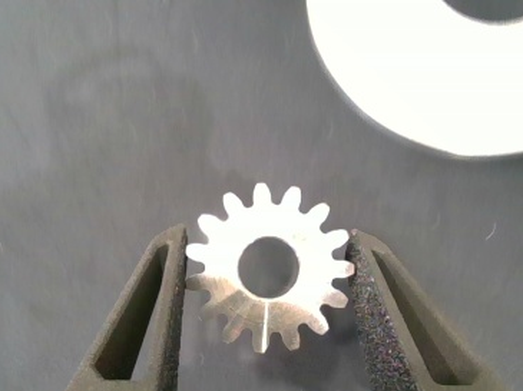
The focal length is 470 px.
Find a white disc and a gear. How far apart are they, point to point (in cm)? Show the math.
White disc: at (483, 88), depth ≈ 18.0 cm
Gear: at (267, 315), depth ≈ 11.2 cm
Offset in the image plane ≈ 12.1 cm
Depth offset = 18.0 - 11.2 = 6.8 cm
Straight-line distance = √(offset in the image plane² + depth offset²) = √(12.1² + 6.8²) = 13.9 cm
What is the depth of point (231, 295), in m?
0.112
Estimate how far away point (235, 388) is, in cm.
18.4
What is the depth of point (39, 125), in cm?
19.5
